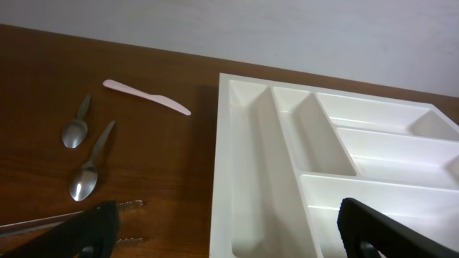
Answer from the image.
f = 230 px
**Question:** Identify whether the spoon at 82,185 is left or right of the gripper in the image.
**Answer:** Left

**Question:** In the approach direction, what's the distance between the fingertips and the spoon at 82,185 in centimetres?
**Answer:** 12.7 centimeters

